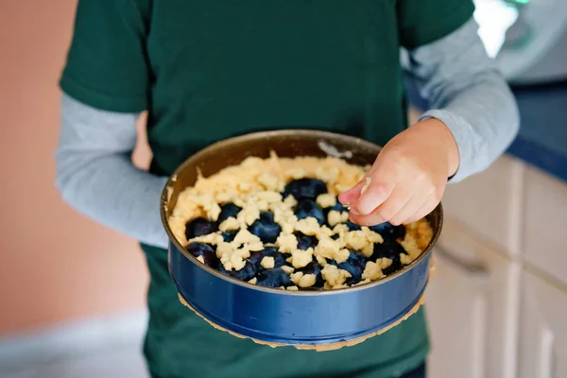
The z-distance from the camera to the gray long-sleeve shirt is 84 centimetres.
